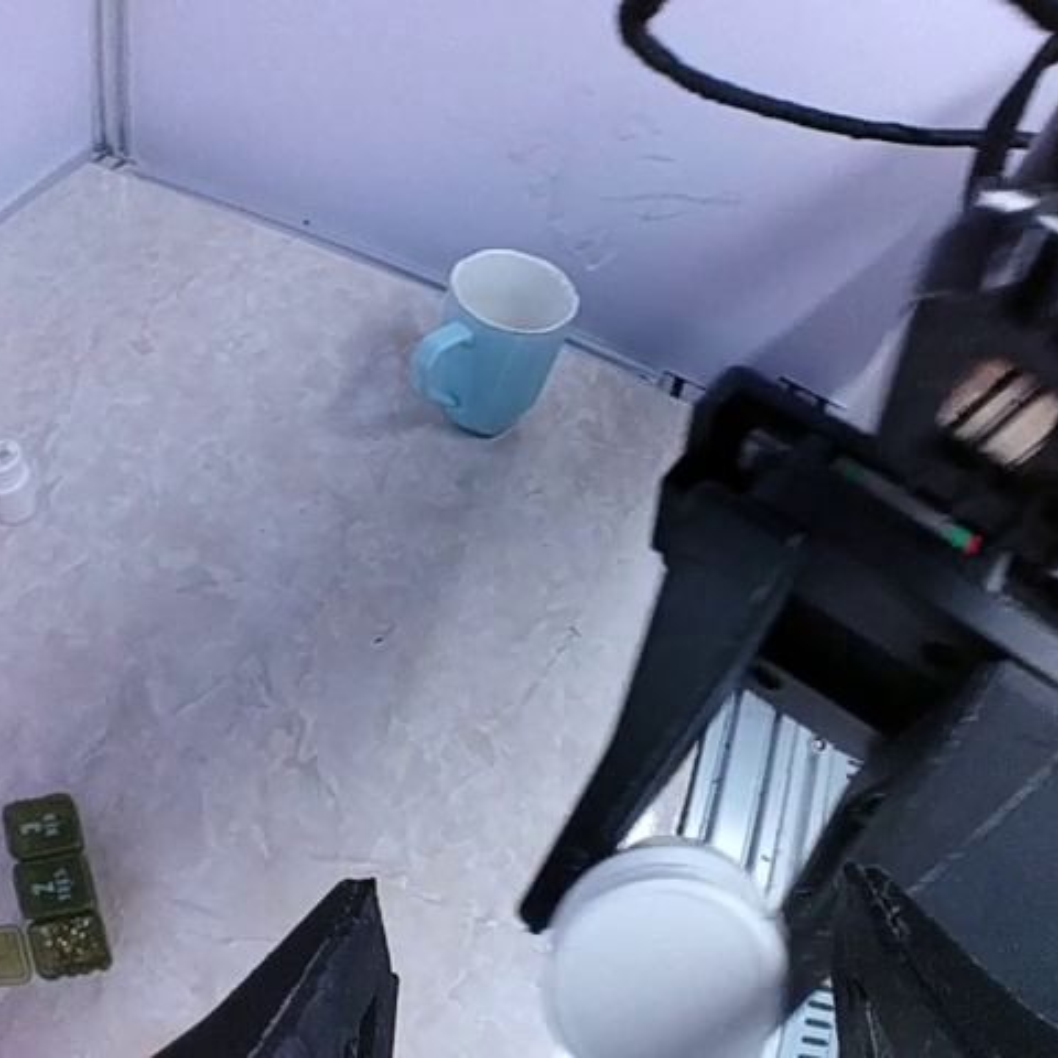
If the camera were pointing due south, would the pale blue mug at <494, 336> be west or east of the small white vial at <7, 477>?
[1] west
[2] east
1

For a grab at the centre of this view, which way should the robot correct to get the containers at <40, 887>, left or right?
[1] right
[2] left
2

If the arm adds an item to the left end of the row formed by the pale blue mug at <494, 336> and the small white vial at <7, 477>, which one does it go next to, the small white vial at <7, 477> or the pale blue mug at <494, 336>?
[1] the pale blue mug
[2] the small white vial
2

Suppose two copies of the containers at <40, 887> slid sideways at the same speed in opposite directions. Which way, right or left, is the one that exits the photo last going?
[1] right
[2] left
1

